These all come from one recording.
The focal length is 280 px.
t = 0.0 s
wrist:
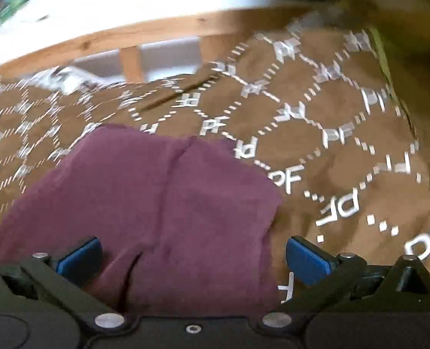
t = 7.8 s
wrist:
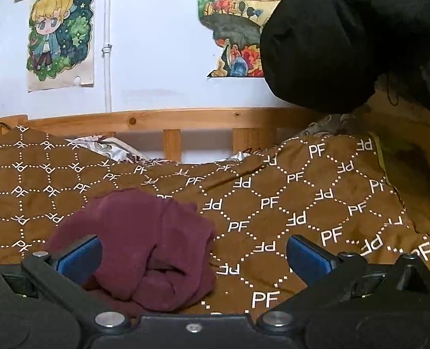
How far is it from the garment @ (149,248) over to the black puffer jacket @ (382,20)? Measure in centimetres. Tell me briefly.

Straight line: 49.1 centimetres.

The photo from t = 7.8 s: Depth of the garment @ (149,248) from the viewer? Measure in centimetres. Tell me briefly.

Close to 34.2 centimetres.

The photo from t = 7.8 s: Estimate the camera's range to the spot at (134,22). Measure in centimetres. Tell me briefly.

It's roughly 75.0 centimetres from the lens.

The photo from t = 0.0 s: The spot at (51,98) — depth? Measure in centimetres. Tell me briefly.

That's 53.7 centimetres.

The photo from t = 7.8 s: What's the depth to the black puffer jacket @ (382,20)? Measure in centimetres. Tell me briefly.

Looks like 35.2 centimetres.

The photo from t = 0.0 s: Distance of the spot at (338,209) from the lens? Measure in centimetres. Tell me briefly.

It's about 17.8 centimetres away.

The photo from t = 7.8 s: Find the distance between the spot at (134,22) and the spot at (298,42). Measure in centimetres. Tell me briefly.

I get 53.1 centimetres.

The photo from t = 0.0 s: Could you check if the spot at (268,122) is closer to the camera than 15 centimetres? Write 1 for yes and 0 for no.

0

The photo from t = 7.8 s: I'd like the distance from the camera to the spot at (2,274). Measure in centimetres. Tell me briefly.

Around 6.8 centimetres.

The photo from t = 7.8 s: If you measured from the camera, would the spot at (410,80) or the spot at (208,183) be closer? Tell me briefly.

Closer: the spot at (410,80)

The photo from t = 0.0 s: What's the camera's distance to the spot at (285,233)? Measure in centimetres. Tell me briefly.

It's 18.8 centimetres away.

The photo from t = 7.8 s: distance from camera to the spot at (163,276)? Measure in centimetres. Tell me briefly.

Roughly 31.1 centimetres from the viewpoint.

